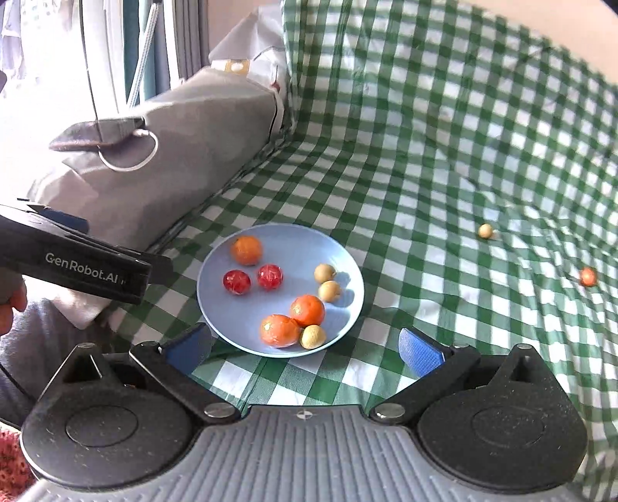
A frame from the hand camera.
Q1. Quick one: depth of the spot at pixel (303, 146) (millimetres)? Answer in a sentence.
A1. From where the picture was taken, the spot at pixel (303, 146) is about 619 mm away.

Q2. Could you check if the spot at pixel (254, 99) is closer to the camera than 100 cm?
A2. yes

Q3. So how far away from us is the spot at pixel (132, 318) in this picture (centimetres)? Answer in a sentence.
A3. The distance between the lens and the spot at pixel (132, 318) is 29.8 cm.

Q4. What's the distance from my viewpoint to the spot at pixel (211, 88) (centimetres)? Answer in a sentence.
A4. The spot at pixel (211, 88) sits 43.7 cm from the camera.

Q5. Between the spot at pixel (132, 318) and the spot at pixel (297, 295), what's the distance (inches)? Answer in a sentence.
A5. A string stretched from the spot at pixel (132, 318) to the spot at pixel (297, 295) would measure 8.1 in.

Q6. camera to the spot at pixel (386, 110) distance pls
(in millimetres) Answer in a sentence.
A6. From the viewpoint of this photo, the spot at pixel (386, 110) is 558 mm away.

